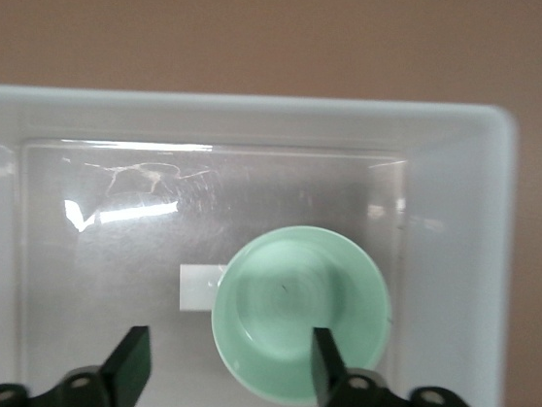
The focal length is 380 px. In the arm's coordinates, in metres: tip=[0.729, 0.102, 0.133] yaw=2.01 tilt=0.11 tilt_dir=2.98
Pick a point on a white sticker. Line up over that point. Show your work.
White sticker: pixel (194, 287)
Spot straight below the gripper: (230, 301)
Offset right in the image ≈ -0.027 m
Offset up in the image ≈ 0.009 m
Image right, in the arm's axes = (cos(yaw), sin(yaw)) = (cos(2.01), sin(2.01)) = (-0.425, 0.905)
Image up, in the arm's axes = (-sin(yaw), cos(yaw)) = (-0.905, -0.425)
Move = offset right × image right + offset up × image up = -0.027 × (-0.425, 0.905) + 0.009 × (-0.905, -0.425) = (0.003, -0.028) m
Target = tip + move = (0.729, 0.102) + (0.003, -0.028) = (0.732, 0.074) m
Length of the move = √(0.003² + (-0.028)²) = 0.028 m
Lined up before the move (within 0.02 m)? 0.028 ≥ 0.02, so no
